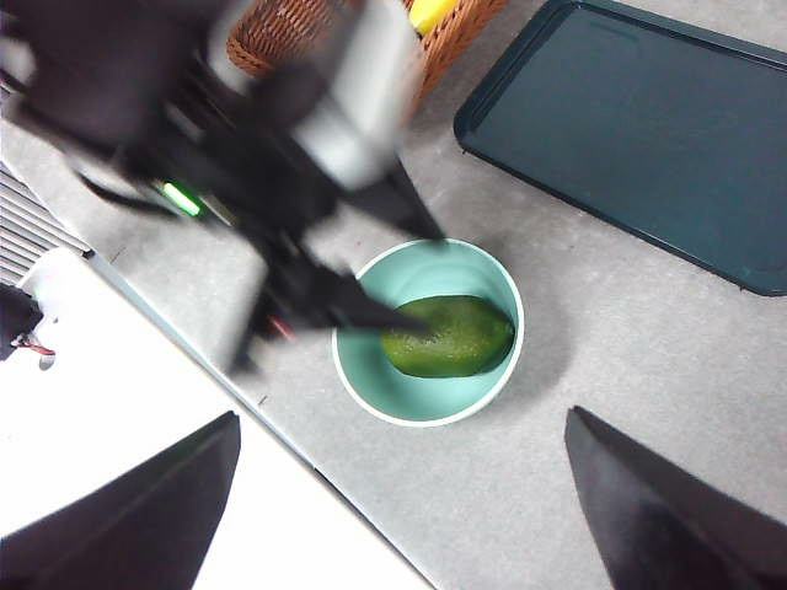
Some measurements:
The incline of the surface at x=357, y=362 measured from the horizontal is 67 deg.
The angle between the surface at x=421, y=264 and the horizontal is 69 deg.
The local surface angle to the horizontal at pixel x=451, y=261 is 71 deg.
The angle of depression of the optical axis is 61 deg.
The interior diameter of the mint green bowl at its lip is 11.3 cm.
